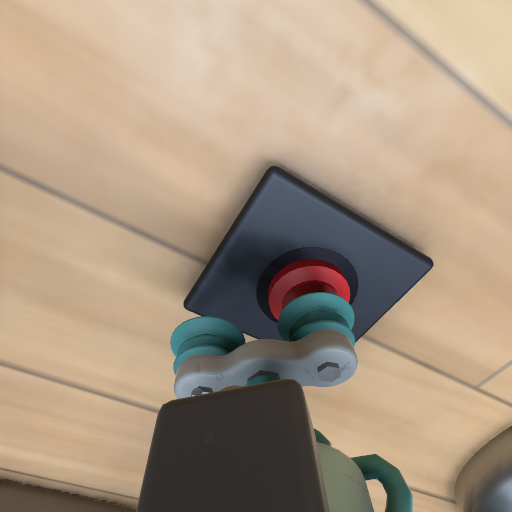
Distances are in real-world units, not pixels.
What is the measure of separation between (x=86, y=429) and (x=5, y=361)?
0.265ft

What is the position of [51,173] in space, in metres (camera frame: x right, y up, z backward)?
(-0.092, 0.037, -0.156)

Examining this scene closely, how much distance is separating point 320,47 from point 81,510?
1.257 feet

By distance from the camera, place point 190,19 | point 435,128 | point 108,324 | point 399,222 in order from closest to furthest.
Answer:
1. point 190,19
2. point 435,128
3. point 399,222
4. point 108,324

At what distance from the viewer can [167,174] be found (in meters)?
0.158

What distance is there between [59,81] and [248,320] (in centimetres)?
13.7

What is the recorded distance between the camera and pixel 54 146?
150 mm

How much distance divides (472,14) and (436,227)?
90mm

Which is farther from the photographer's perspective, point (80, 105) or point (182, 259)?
point (182, 259)

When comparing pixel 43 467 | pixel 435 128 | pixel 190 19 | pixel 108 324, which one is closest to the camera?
pixel 190 19

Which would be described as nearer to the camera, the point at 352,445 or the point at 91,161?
the point at 91,161

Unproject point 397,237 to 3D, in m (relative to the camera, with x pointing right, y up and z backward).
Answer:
(0.073, 0.010, -0.180)

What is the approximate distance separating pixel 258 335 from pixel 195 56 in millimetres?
138

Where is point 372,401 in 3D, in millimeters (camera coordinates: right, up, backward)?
(85, -106, -253)

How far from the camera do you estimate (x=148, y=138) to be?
0.149m

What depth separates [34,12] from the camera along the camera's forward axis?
125 millimetres

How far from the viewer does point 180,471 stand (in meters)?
0.061

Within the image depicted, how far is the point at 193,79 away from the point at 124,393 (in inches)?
7.98

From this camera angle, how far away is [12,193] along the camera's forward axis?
0.160 meters

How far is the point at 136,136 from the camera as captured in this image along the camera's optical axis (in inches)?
5.85

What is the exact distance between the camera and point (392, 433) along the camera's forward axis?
0.276 meters

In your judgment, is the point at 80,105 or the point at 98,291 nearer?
the point at 80,105

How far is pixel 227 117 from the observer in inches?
5.75
